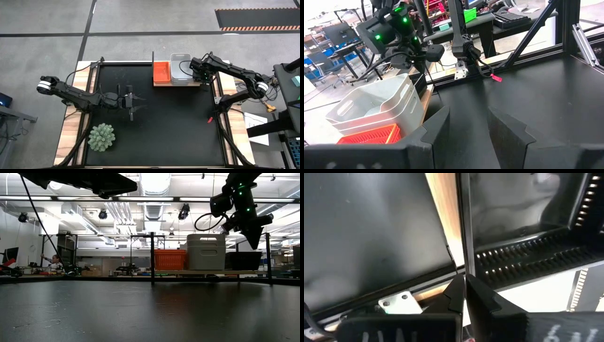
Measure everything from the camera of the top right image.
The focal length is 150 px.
[request] Gripper-to-orange basket at 369,136 alignment offset, please. [metres] Roughly is fine.
[reply] That's 0.21 meters left and 0.17 meters down.
[request] Report the distance the orange basket at 369,136 lies ahead of the fingertips along the gripper's heading. [metres] Roughly is fine.
[reply] Close to 0.19 meters.
